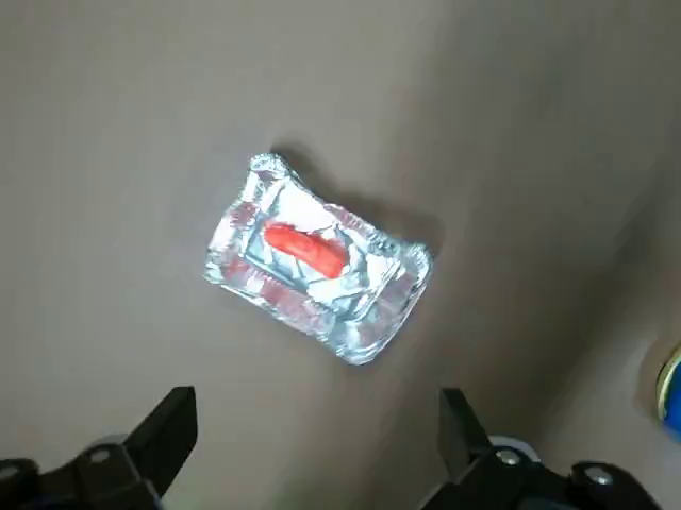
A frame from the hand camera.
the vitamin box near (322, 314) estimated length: not visible
